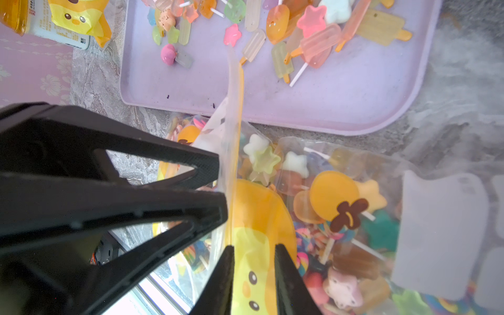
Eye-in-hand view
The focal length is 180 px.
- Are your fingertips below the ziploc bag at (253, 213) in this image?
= yes
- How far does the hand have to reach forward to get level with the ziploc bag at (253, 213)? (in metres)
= 0.028
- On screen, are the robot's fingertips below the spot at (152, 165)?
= yes
